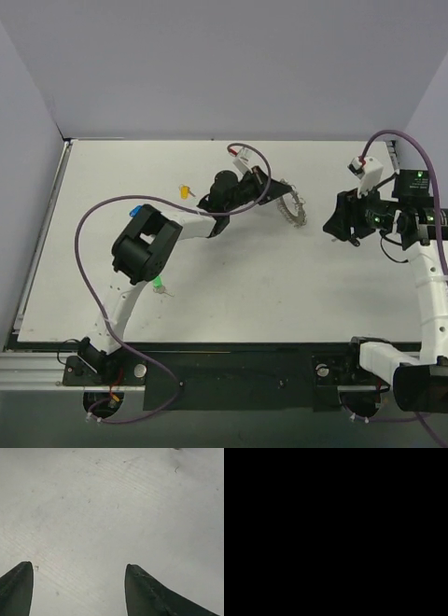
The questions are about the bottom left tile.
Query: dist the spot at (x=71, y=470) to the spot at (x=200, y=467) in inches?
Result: About 6.5 in.
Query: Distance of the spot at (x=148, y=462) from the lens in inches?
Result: About 15.4 in.
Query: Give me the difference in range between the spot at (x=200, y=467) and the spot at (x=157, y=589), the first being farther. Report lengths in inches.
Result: About 10.8 in.
